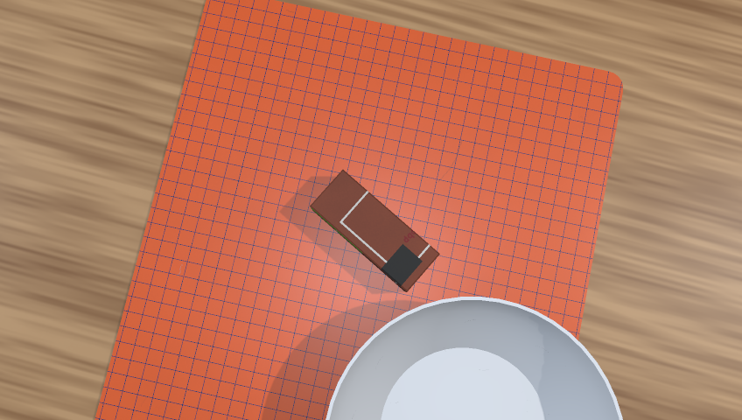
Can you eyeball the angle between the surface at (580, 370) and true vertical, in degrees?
33°
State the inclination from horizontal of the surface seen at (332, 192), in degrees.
0°
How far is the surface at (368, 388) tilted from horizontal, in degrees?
51°
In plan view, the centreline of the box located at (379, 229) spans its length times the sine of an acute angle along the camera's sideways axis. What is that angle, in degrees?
49°
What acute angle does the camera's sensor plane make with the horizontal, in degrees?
7°
